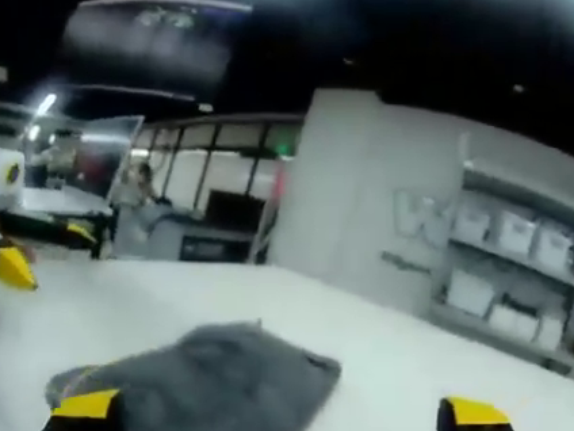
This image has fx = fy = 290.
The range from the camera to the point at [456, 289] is 201 cm.
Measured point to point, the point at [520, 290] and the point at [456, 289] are 80 cm apart.
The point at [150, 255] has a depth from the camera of 236 cm.
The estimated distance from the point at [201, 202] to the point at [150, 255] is 241 cm.
